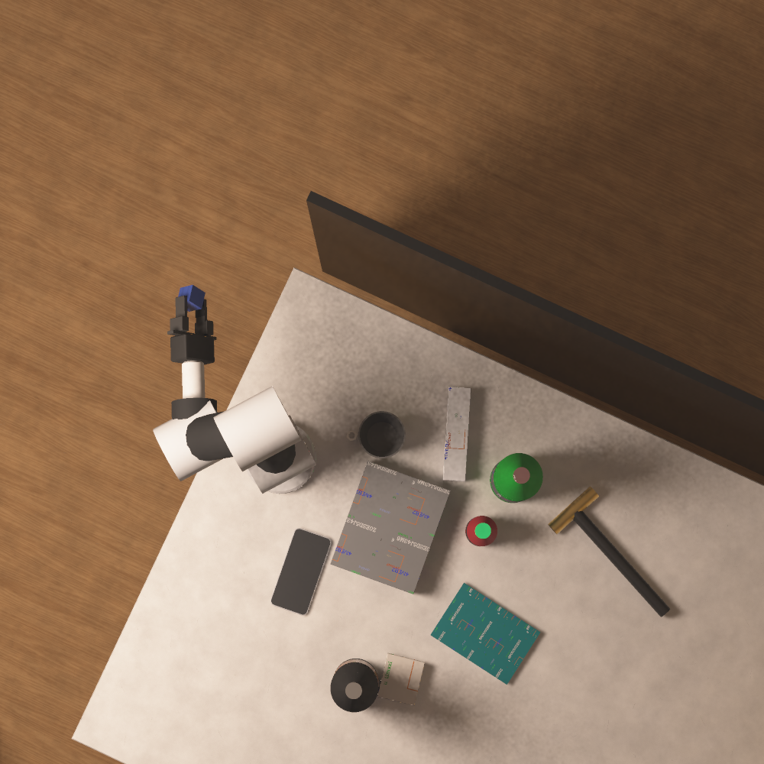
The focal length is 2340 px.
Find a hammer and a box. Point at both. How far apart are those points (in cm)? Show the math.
Hammer: pixel (606, 547), depth ~ 451.9 cm
Box: pixel (400, 679), depth ~ 449.9 cm
Offset across the image ~ 47.0 cm
Depth offset = 451.9 - 449.9 = 2.0 cm
Distance = sqrt(offset across the image**2 + depth offset**2) = sqrt(47.0**2 + 2.0**2) = 47.0 cm
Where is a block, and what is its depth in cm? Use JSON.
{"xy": [192, 297], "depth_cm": 420.8}
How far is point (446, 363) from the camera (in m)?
4.57
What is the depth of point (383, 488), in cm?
449.8
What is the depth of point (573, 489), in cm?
455.3
